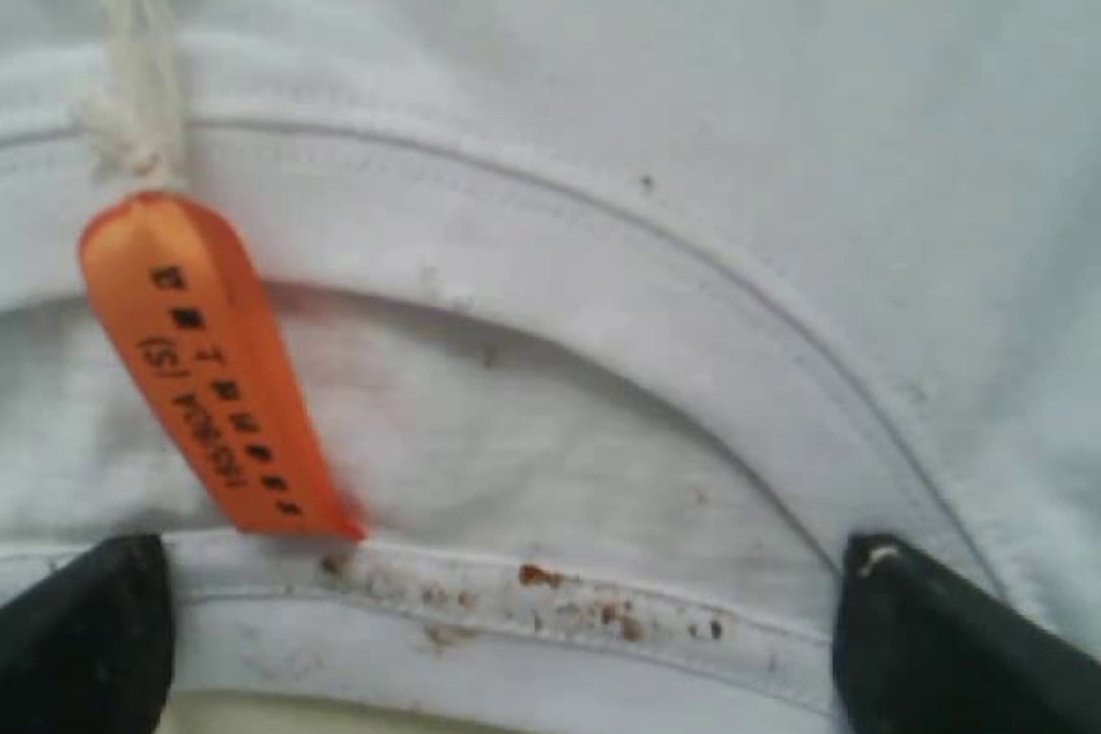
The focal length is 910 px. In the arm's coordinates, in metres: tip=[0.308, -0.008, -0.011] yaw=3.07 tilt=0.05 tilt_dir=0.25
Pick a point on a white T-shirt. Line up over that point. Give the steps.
White T-shirt: pixel (680, 269)
Going straight down, the gripper lands at: (514, 590)
Gap right in the image ≈ 0.019 m
Gap up in the image ≈ 0.044 m
Image right, in the arm's axes = (cos(yaw), sin(yaw)) = (cos(3.07), sin(3.07)) = (-0.997, 0.072)
Image up, in the arm's axes = (-sin(yaw), cos(yaw)) = (-0.072, -0.997)
Move = gap right × image right + gap up × image up = 0.019 × (-0.997, 0.072) + 0.044 × (-0.072, -0.997) = (-0.022, -0.042) m
Goal = tip + move = (0.308, -0.008) + (-0.022, -0.042) = (0.286, -0.050) m
Distance to move = √((-0.022)² + (-0.042)²) = 0.047 m
Lined up to begin with (within 0.02 m)? 0.047 ≥ 0.02, so no
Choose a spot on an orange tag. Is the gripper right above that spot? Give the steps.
Orange tag: pixel (179, 302)
Going straight down, the gripper lands at: (514, 590)
Gap right in the image ≈ -0.034 m
Gap up in the image ≈ 0.045 m
Image right, in the arm's axes = (cos(yaw), sin(yaw)) = (cos(3.07), sin(3.07)) = (-0.997, 0.072)
Image up, in the arm's axes = (-sin(yaw), cos(yaw)) = (-0.072, -0.997)
Move = gap right × image right + gap up × image up = -0.034 × (-0.997, 0.072) + 0.045 × (-0.072, -0.997) = (0.031, -0.047) m
Goal = tip + move = (0.308, -0.008) + (0.031, -0.047) = (0.339, -0.055) m
Distance to move = √(0.031² + (-0.047)²) = 0.056 m
Lined up (within 0.02 m)? 0.056 ≥ 0.02, so no
